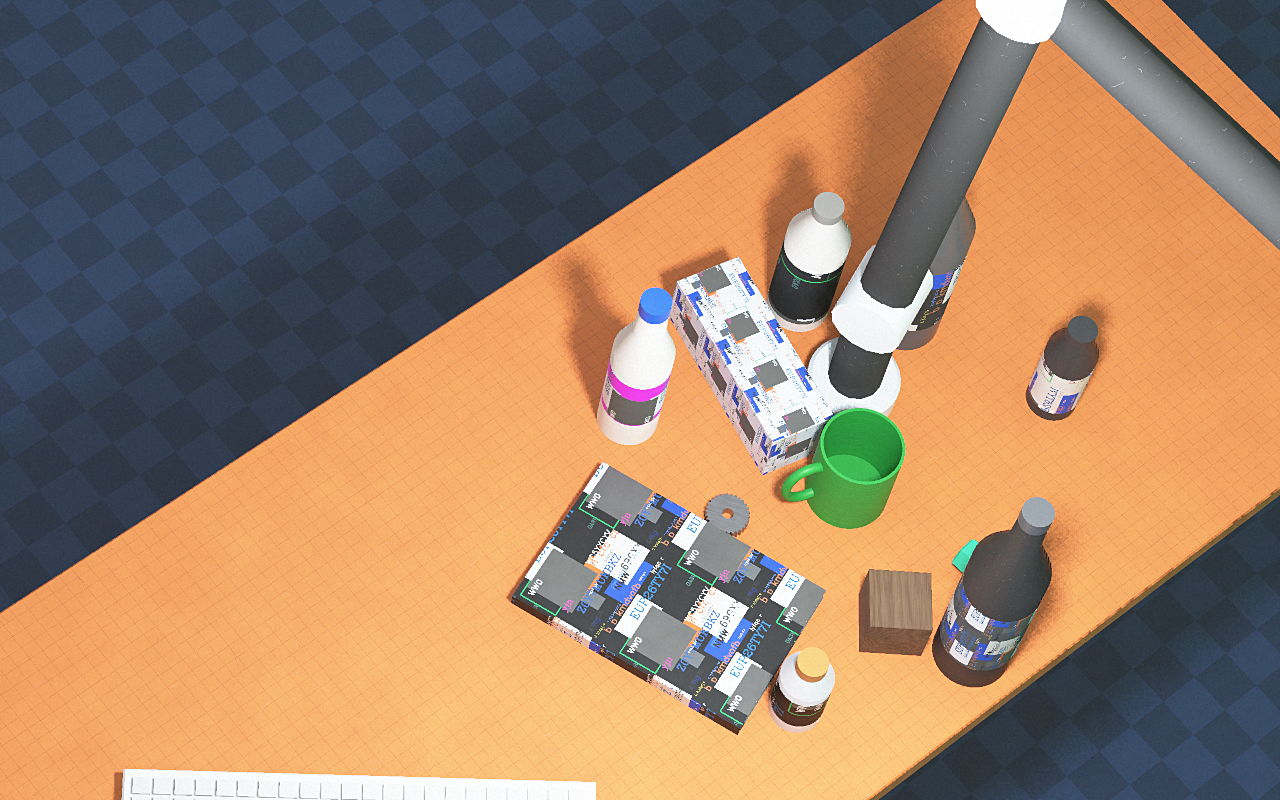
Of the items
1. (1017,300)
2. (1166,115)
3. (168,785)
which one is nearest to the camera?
(1166,115)

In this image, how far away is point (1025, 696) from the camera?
4172mm

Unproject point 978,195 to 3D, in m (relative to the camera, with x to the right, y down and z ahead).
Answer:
(0.348, -0.211, 3.718)

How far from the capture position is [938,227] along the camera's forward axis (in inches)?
128.09

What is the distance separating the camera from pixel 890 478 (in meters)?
3.442

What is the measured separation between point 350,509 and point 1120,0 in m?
1.032

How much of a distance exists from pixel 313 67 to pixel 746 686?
53.33 inches

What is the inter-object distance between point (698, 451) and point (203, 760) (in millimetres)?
579

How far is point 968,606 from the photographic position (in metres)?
3.332

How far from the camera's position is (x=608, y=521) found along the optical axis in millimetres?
3470

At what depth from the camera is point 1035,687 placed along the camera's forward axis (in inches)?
164.51

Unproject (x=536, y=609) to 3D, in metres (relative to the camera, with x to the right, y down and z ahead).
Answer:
(-0.098, 0.198, 3.418)

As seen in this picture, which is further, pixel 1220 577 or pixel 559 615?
pixel 1220 577

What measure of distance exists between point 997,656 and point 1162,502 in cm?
29.2

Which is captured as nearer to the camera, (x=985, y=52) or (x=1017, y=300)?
(x=985, y=52)

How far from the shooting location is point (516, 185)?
4.416 m

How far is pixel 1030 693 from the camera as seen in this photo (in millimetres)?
4174

